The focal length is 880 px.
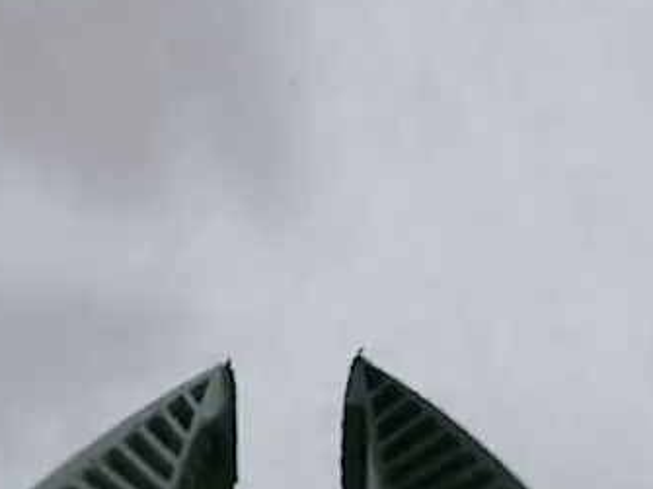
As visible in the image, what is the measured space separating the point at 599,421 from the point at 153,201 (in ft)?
0.295

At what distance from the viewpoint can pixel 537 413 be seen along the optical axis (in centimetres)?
16.2

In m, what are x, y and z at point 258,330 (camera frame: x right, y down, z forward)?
(-0.012, 0.015, 0.152)

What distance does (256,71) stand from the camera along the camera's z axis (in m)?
0.145

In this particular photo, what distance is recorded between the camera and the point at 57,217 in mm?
144

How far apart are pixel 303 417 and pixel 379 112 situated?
0.181ft

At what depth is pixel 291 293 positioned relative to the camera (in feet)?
0.498

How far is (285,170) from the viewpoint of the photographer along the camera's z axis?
0.148 m

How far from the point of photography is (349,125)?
14.9 cm

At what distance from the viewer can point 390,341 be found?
0.156 metres

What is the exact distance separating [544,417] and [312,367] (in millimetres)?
44

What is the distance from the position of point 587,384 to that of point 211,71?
87 mm

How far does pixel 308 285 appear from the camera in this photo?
152 millimetres

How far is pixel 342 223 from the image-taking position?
151mm

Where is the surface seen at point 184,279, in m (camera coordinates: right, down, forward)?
(-0.024, 0.006, 0.149)

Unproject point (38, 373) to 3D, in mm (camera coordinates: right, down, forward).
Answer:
(-49, 22, 147)

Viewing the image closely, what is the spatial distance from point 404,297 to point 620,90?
0.051 m

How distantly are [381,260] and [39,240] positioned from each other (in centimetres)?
5.8
